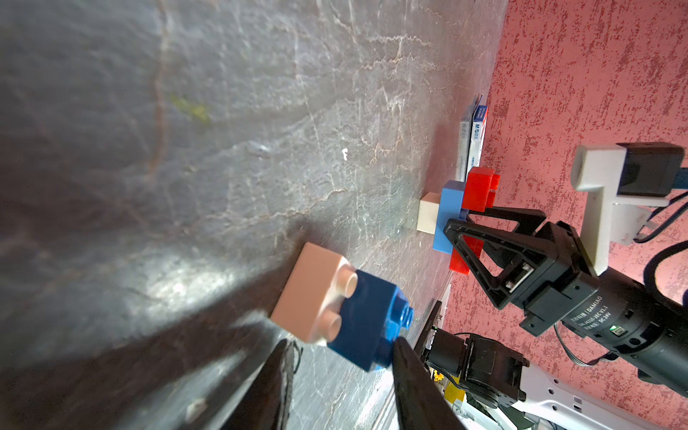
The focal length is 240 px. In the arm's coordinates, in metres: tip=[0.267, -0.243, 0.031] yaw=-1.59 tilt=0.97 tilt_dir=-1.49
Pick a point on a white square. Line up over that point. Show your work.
White square: pixel (309, 293)
Spot straight below the gripper: (341, 350)
Gap right in the image ≈ -0.002 m
Gap up in the image ≈ 0.021 m
Image right, in the arm's axes = (cos(yaw), sin(yaw)) = (cos(-1.59), sin(-1.59)) = (-0.019, -1.000)
Image up, in the arm's axes = (-sin(yaw), cos(yaw)) = (1.000, -0.019)
Move = gap right × image right + gap up × image up = -0.002 × (-0.019, -1.000) + 0.021 × (1.000, -0.019) = (0.021, 0.002) m
Goal = tip + move = (0.267, -0.243) + (0.021, 0.002) = (0.288, -0.241) m
Length of the move = √(0.021² + 0.002²) = 0.021 m
Already lined up (within 0.02 m)? 0.021 ≥ 0.02, so no
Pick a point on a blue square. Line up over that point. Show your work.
Blue square: pixel (367, 319)
Spot straight below the gripper: (341, 350)
Gap right in the image ≈ 0.010 m
Gap up in the image ≈ 0.010 m
Image right, in the arm's axes = (cos(yaw), sin(yaw)) = (cos(-1.59), sin(-1.59)) = (-0.019, -1.000)
Image up, in the arm's axes = (-sin(yaw), cos(yaw)) = (1.000, -0.019)
Move = gap right × image right + gap up × image up = 0.010 × (-0.019, -1.000) + 0.010 × (1.000, -0.019) = (0.010, -0.010) m
Goal = tip + move = (0.267, -0.243) + (0.010, -0.010) = (0.277, -0.253) m
Length of the move = √(0.010² + (-0.010)²) = 0.014 m
Already lined up (within 0.02 m)? 0.014 < 0.02, so yes
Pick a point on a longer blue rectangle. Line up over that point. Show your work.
Longer blue rectangle: pixel (450, 216)
Spot straight below the gripper: (341, 350)
Gap right in the image ≈ 0.180 m
Gap up in the image ≈ -0.009 m, after correcting for the viewing angle (in raw pixels, the point is above the landing spot)
Image right, in the arm's axes = (cos(yaw), sin(yaw)) = (cos(-1.59), sin(-1.59)) = (-0.019, -1.000)
Image up, in the arm's axes = (-sin(yaw), cos(yaw)) = (1.000, -0.019)
Move = gap right × image right + gap up × image up = 0.180 × (-0.019, -1.000) + (-0.009) × (1.000, -0.019) = (-0.012, -0.180) m
Goal = tip + move = (0.267, -0.243) + (-0.012, -0.180) = (0.255, -0.423) m
Length of the move = √((-0.012)² + (-0.180)²) = 0.180 m
Already lined up (within 0.02 m)? 0.180 ≥ 0.02, so no
